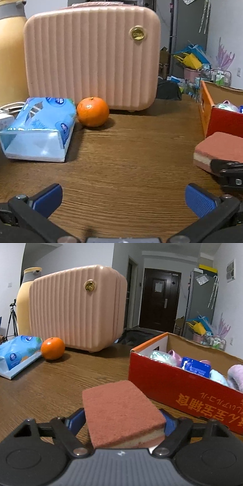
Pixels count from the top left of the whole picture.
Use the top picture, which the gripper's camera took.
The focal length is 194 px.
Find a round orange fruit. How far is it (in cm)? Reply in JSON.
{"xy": [92, 111], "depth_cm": 34.5}
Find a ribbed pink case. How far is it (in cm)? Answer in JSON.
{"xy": [91, 58], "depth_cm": 36.6}
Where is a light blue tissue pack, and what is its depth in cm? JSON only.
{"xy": [38, 127], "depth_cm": 24.5}
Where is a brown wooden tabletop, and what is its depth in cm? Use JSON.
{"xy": [130, 151], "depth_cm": 30.5}
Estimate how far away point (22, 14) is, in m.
0.375
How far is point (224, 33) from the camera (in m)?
1.831
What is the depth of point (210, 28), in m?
2.270
